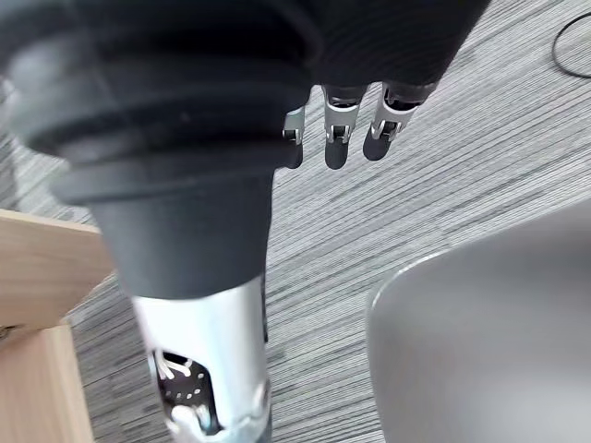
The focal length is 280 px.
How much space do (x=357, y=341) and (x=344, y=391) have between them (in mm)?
107

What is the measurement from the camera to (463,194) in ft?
1.767

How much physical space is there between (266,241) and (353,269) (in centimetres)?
55.7

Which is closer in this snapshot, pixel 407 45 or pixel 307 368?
pixel 407 45

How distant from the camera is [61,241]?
583 millimetres

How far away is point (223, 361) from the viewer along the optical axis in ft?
0.178

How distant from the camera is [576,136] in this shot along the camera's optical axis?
1.586 ft

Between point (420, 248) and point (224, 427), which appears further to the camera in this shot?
point (420, 248)

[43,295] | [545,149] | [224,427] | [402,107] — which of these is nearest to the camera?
[224,427]

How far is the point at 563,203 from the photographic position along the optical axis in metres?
0.480

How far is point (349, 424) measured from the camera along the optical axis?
563mm

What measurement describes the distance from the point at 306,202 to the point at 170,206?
24.18 inches

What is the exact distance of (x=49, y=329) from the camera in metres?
0.830

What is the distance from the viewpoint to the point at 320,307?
2.013 feet

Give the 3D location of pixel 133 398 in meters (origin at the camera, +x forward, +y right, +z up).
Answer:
(0.768, -0.430, -0.461)

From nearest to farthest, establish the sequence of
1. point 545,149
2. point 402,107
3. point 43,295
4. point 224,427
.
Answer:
point 224,427
point 402,107
point 545,149
point 43,295

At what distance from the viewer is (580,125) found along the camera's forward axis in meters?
0.483

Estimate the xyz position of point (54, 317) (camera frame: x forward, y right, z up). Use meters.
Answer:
(0.800, -0.680, -0.246)

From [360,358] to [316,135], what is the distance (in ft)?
1.672

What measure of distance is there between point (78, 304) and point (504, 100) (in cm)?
116.8

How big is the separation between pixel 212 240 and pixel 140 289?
16 millimetres

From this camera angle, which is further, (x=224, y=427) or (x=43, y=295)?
(x=43, y=295)

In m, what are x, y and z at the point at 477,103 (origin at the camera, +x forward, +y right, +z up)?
(0.547, 0.375, 0.255)
